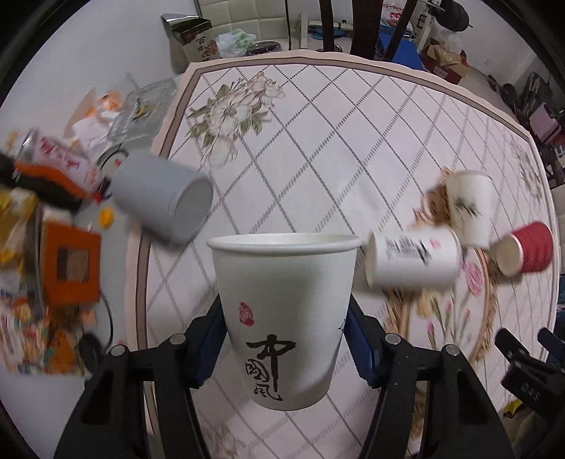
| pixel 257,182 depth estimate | 253mm |
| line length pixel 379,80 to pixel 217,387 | 517mm |
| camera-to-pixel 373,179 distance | 238mm |
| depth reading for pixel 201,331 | 80mm |
